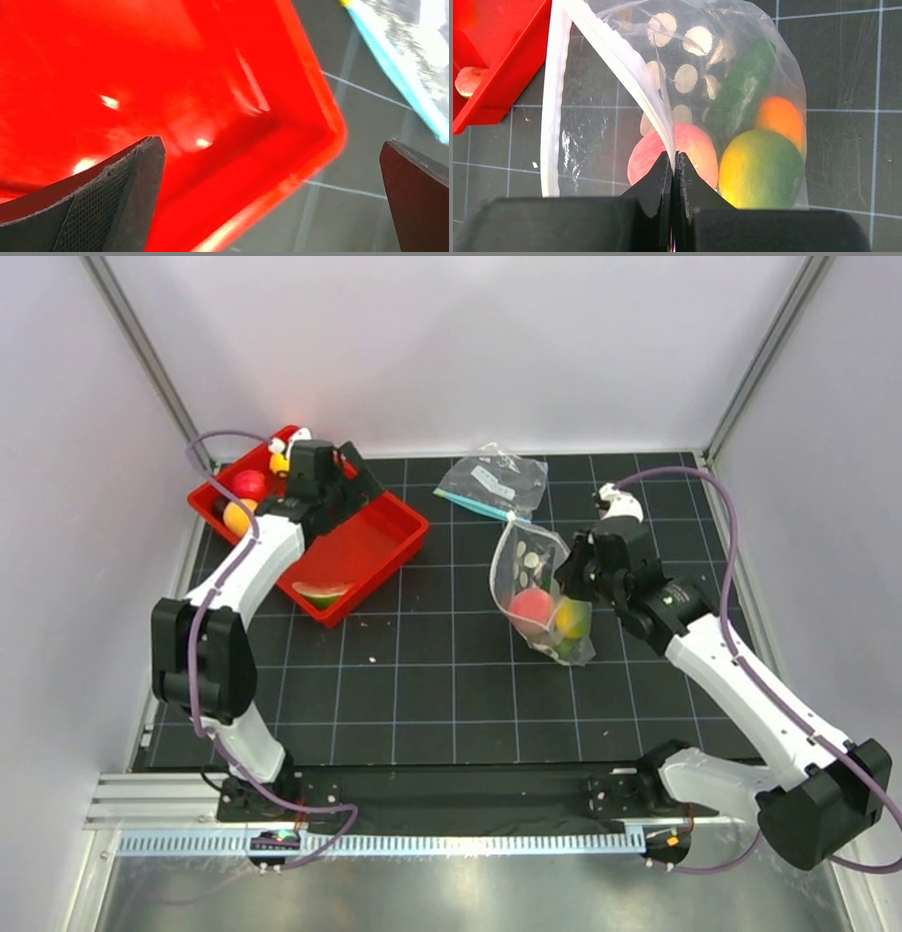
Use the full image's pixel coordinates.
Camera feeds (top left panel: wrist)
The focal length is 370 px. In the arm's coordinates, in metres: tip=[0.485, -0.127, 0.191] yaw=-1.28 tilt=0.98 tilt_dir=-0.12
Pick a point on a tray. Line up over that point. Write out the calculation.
Tray: at (118, 15)
Where the gripper would land: (164, 124)
Offset right in the image: about -0.034 m
Offset up in the image: about 0.081 m
Image right, in the arm's axes = (cos(yaw), sin(yaw)) = (cos(-1.28), sin(-1.28)) = (0.287, -0.958)
Image up, in the arm's axes = (-sin(yaw), cos(yaw)) = (0.958, 0.287)
Move = offset right * image right + offset up * image up = -0.034 * (0.287, -0.958) + 0.081 * (0.958, 0.287) = (0.068, 0.056) m
Target = tip + move = (0.485, -0.127) + (0.068, 0.056) = (0.553, -0.071) m
Length of the move = sqrt(0.068^2 + 0.056^2) = 0.088 m
Lined up already (within 0.02 m)? 0.088 >= 0.02, so no
